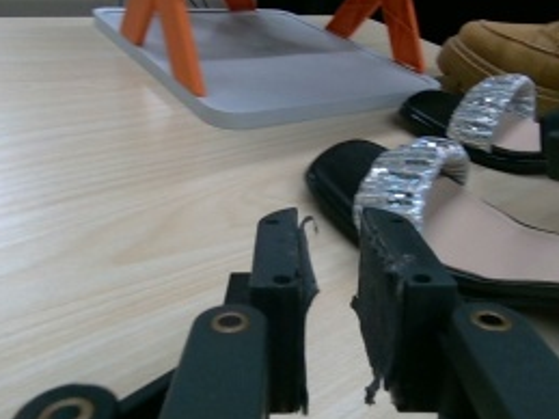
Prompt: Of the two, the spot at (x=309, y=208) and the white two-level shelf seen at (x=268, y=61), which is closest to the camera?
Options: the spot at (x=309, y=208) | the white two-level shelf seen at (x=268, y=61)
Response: the spot at (x=309, y=208)

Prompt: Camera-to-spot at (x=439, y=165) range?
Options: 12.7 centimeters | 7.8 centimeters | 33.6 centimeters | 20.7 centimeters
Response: 20.7 centimeters

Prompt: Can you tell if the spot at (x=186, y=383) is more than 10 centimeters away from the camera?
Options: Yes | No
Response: No

